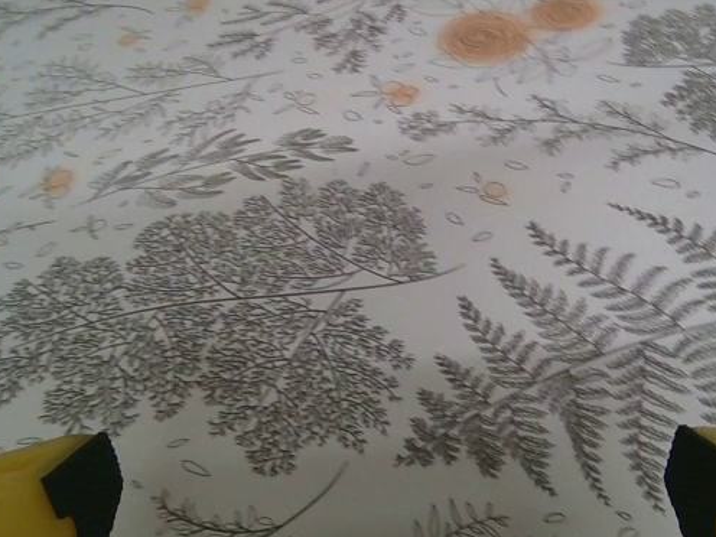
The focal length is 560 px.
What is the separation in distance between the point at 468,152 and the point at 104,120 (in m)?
0.163

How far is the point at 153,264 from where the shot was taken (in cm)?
20.1

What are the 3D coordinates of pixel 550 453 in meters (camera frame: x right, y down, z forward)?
(0.050, 0.048, 0.146)

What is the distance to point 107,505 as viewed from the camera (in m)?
0.096

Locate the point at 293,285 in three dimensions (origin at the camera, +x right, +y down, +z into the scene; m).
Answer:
(-0.021, 0.005, 0.188)

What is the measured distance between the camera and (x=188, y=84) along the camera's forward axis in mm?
260

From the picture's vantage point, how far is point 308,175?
8.50 inches

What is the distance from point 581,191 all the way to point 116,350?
0.540ft

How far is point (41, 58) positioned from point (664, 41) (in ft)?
0.991

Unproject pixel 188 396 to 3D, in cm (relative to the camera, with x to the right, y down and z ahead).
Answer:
(-5.0, 3.8, 17.1)

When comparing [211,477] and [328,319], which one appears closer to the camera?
[211,477]

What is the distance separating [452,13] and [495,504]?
0.220 metres

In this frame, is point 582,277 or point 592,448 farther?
point 582,277

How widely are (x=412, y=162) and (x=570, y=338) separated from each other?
3.50 inches

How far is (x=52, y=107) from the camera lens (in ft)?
0.869

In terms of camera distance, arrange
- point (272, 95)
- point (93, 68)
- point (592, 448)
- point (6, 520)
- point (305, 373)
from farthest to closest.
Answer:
point (93, 68), point (272, 95), point (305, 373), point (592, 448), point (6, 520)

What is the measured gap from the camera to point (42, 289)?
0.202 m

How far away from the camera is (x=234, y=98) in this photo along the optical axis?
250mm

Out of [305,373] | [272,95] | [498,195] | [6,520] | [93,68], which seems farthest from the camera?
[93,68]

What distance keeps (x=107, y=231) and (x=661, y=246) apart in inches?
7.70

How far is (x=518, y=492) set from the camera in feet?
0.465

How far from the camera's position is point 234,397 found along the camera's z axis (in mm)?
168

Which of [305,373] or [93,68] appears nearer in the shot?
[305,373]
